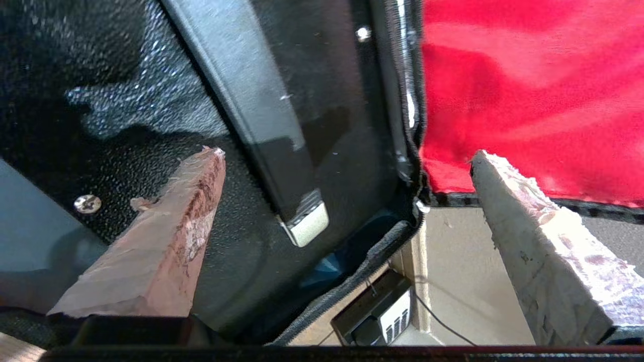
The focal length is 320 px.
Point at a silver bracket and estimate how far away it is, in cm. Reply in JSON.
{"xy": [302, 223], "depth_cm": 22.2}
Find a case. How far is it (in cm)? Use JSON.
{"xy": [126, 101], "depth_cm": 13.3}
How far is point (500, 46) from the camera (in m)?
0.176
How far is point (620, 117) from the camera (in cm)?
17.5
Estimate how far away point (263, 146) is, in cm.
17.8
